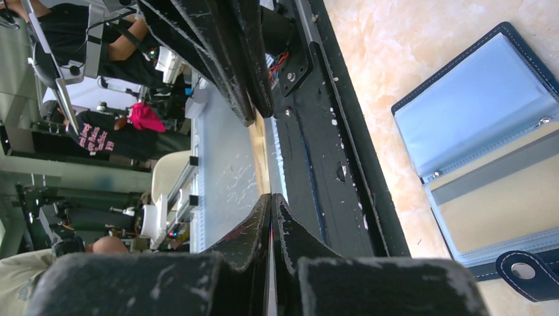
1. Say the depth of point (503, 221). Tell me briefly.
Relative to the camera, point (503, 221) sits at a depth of 0.176 metres.
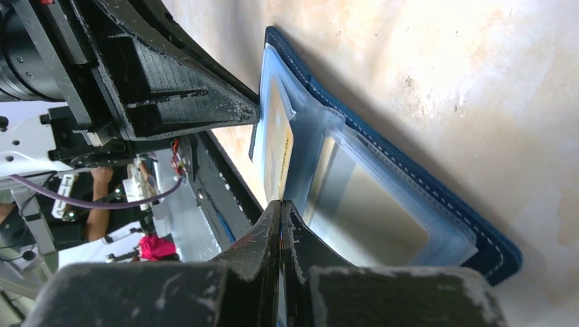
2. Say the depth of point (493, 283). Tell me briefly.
Relative to the camera, point (493, 283) sits at a depth of 0.089 metres.
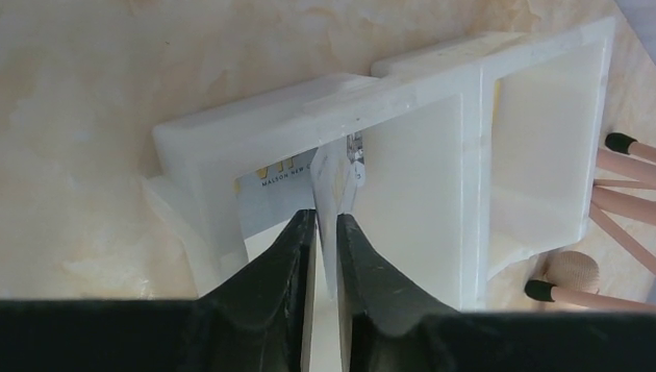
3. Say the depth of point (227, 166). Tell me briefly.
Relative to the camera, point (227, 166) sits at a depth of 0.125 metres.
